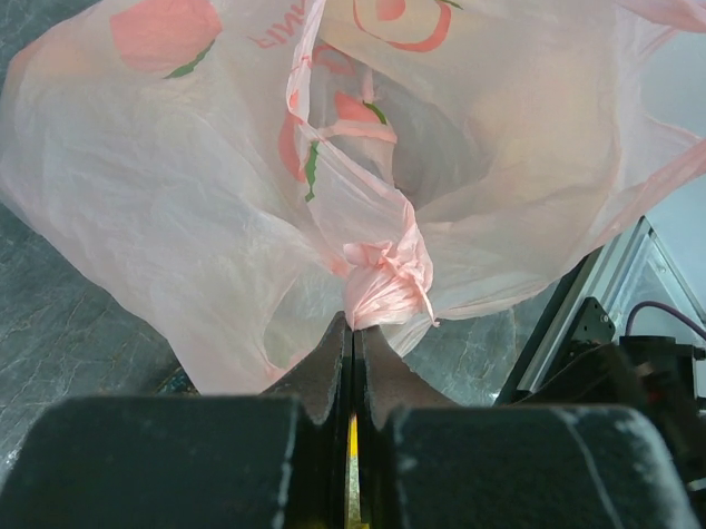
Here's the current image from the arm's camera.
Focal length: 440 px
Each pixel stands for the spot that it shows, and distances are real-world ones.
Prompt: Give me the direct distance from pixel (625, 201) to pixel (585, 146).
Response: About 4.9 cm

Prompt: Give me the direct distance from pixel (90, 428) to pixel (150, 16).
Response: About 32.5 cm

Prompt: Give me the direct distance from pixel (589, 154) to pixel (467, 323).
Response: About 23.4 cm

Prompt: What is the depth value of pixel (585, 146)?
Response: About 30.4 cm

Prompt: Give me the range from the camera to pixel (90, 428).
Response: About 3.3 cm

